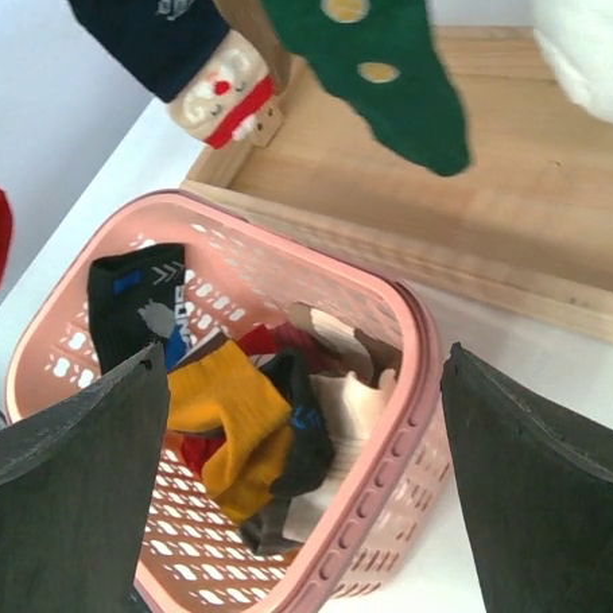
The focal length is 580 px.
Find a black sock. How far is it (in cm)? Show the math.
Pixel: (134, 288)
Opposite edges: (89, 318), (182, 296)
Apparent span = √((182 - 89)² + (318 - 296)²) = 96 px
Actual span ≈ 7.3 cm
Distance from the camera = focal length × actual span / apparent span = 580 × 7.3 / 96 = 44.1 cm
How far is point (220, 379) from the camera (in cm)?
41.5
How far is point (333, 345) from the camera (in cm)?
45.3
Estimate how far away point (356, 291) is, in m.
0.32
